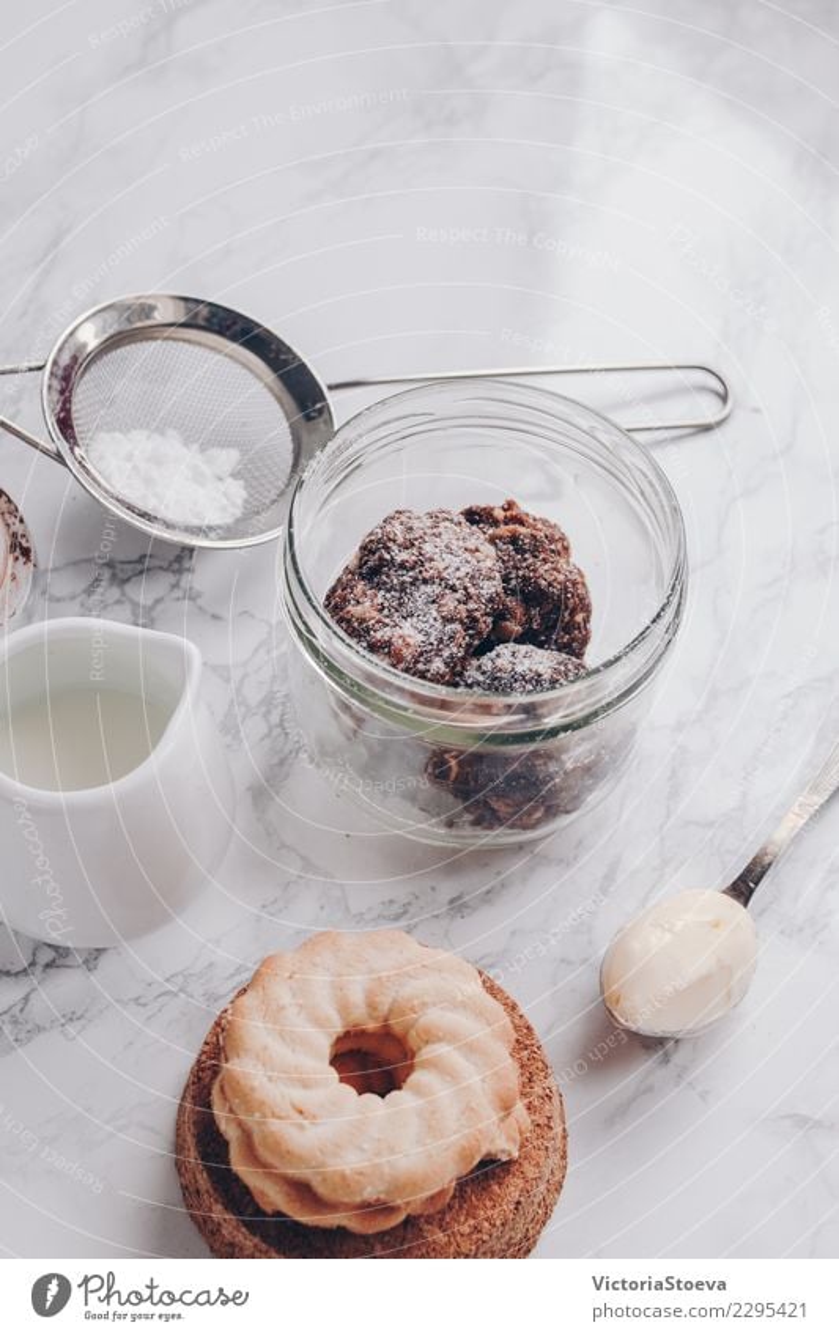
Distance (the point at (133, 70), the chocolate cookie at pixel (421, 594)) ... 26.1 centimetres
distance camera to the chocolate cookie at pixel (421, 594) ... 64.1 centimetres
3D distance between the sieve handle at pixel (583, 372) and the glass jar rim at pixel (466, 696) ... 18.5 centimetres
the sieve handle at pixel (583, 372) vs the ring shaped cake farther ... The sieve handle
